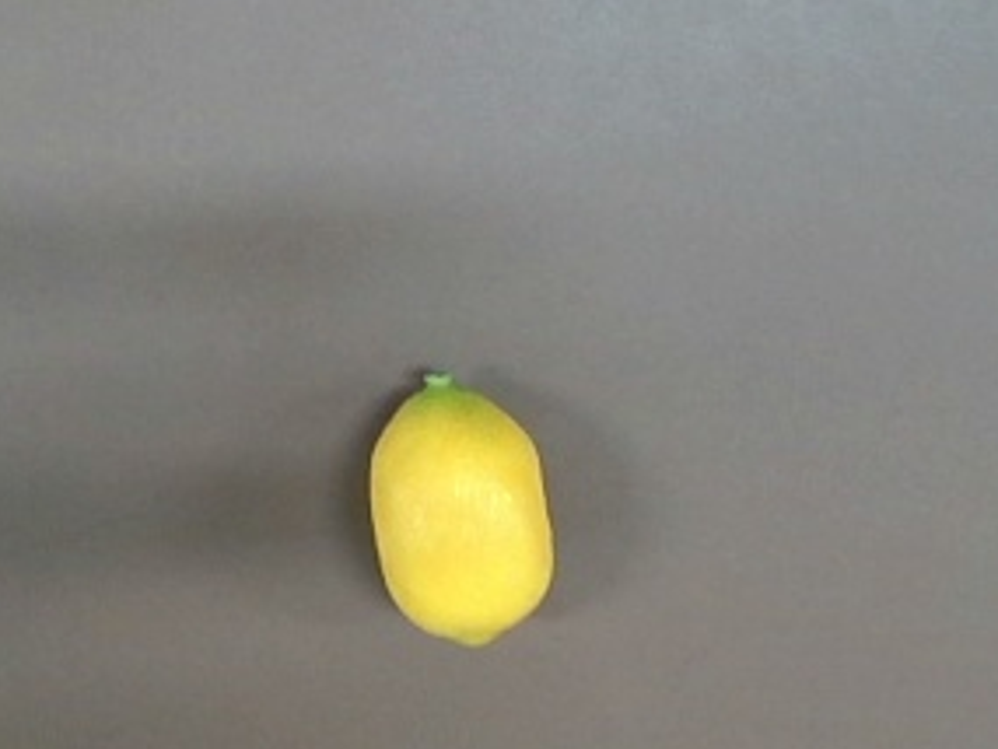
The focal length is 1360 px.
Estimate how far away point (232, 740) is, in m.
0.51
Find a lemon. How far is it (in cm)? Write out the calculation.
Position in the image: (463, 533)
Opposite edges: (438, 371), (479, 641)
Span in pixels = sqrt((479 - 438)^2 + (641 - 371)^2) = 273 px
Actual span: about 9.1 cm
Distance = focal length * actual span / span in pixels = 1360 * 9.1 / 273 = 45.3 cm
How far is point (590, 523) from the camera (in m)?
0.49
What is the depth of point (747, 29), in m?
0.45
